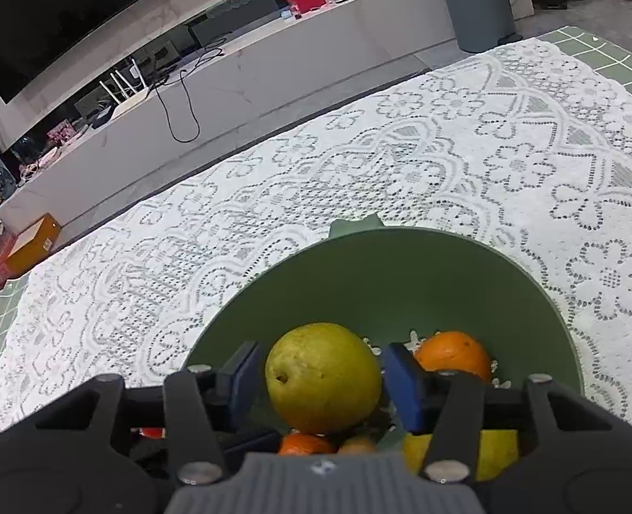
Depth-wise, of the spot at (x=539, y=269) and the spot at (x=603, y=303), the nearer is the spot at (x=603, y=303).
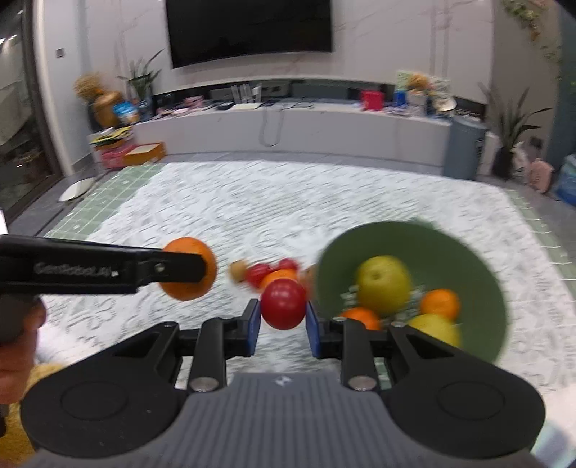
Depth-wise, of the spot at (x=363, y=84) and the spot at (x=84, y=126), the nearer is the spot at (x=363, y=84).
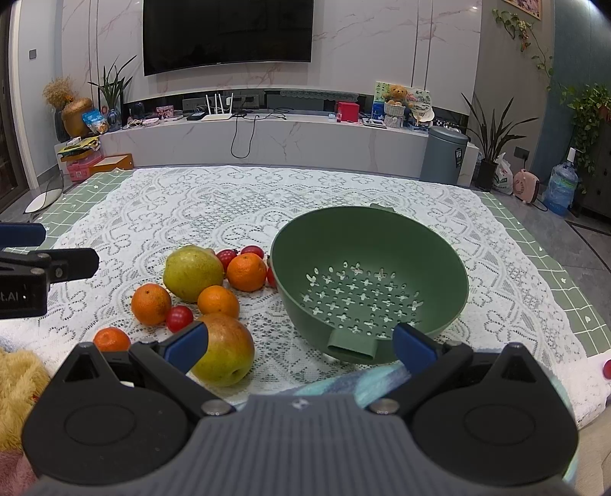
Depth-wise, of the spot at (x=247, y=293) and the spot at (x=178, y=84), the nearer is the spot at (x=247, y=293).
